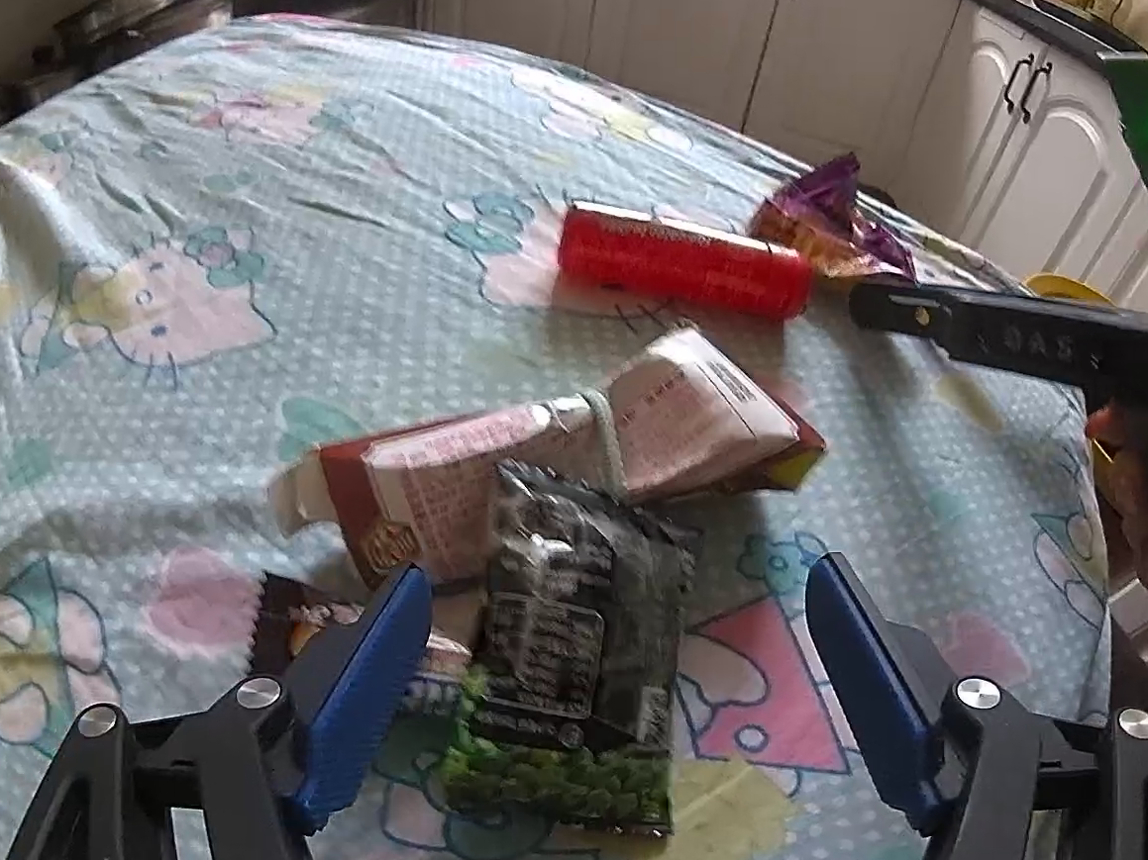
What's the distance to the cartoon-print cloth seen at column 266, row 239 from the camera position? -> ~0.212 m
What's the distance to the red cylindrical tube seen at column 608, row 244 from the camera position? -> ~0.207 m
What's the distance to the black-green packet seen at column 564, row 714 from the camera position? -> ~0.102 m
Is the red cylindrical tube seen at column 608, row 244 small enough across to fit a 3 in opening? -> yes
